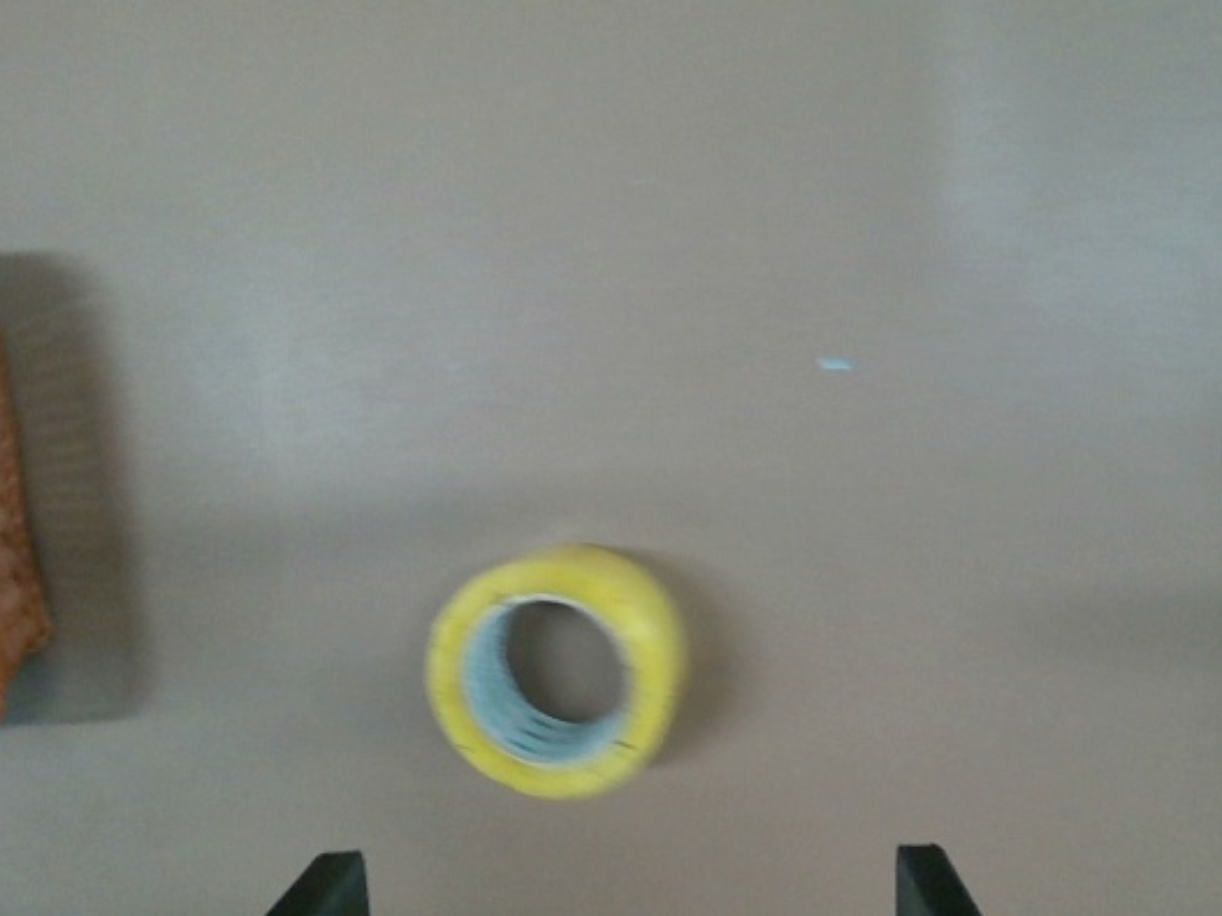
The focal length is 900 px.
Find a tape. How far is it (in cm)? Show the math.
Location: (543, 757)
Endpoints: (427, 671), (685, 671)
Size in the image = 685 - 427 = 258 px
Physical size ≈ 11.5 cm
Distance = focal length × physical size / size in the image = 900 × 11.5 / 258 = 40.1 cm
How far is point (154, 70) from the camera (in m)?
0.41
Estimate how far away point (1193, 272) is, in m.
0.37
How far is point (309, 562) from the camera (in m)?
0.45
